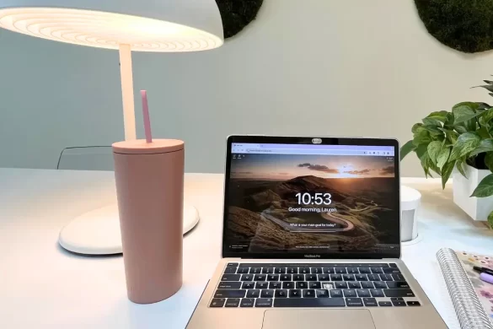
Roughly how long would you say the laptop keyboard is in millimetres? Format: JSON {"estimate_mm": 276}
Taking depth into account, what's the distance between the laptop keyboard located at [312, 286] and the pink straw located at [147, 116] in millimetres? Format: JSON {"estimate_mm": 337}
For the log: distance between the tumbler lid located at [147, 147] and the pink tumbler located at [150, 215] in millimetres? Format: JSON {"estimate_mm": 93}
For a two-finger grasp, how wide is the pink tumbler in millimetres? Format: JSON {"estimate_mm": 86}
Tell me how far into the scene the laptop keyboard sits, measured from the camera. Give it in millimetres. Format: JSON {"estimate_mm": 730}
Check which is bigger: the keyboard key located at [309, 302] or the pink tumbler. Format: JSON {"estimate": "pink tumbler"}
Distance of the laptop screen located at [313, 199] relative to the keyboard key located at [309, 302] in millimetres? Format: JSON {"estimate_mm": 204}
